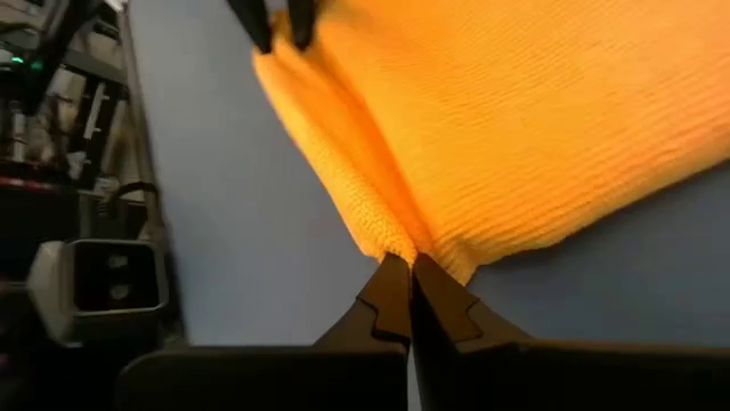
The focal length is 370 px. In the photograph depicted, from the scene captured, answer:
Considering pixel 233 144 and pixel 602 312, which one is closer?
pixel 602 312

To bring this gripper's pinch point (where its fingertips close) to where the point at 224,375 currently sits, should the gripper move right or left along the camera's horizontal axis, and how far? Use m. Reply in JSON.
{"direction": "left", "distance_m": 0.024}

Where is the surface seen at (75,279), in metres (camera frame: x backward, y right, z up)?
(-0.178, -0.142, -0.035)

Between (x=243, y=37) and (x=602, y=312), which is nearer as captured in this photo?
(x=602, y=312)

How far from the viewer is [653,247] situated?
0.290 ft

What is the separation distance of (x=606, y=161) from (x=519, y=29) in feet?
0.180

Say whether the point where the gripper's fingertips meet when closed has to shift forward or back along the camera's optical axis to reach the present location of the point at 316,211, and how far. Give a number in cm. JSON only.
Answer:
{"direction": "forward", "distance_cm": 4.8}

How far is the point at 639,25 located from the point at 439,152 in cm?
6.3

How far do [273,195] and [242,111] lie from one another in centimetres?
6.3

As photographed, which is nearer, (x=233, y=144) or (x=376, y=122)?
(x=376, y=122)

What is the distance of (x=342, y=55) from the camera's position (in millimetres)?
165

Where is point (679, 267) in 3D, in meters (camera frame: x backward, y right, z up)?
(-0.085, 0.072, -0.014)

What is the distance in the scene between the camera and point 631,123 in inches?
3.67

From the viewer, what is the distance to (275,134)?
0.185 meters

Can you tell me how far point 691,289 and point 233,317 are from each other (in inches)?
6.66

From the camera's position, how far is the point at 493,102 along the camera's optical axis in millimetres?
120

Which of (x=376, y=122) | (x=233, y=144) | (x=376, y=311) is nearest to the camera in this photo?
(x=376, y=311)

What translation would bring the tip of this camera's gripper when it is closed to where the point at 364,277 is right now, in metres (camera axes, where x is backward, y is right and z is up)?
(-0.026, -0.012, -0.007)

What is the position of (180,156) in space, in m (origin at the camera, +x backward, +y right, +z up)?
(-0.241, -0.122, 0.033)

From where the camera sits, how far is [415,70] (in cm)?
14.2

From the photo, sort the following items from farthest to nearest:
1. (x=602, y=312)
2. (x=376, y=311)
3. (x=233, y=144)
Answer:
(x=233, y=144)
(x=602, y=312)
(x=376, y=311)

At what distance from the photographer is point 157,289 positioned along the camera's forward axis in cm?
19.9

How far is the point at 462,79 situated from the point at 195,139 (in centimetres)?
17.6

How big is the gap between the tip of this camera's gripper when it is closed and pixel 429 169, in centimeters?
3.5

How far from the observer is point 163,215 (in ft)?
0.781

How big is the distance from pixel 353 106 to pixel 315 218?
0.049 metres

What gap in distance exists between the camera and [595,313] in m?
0.092
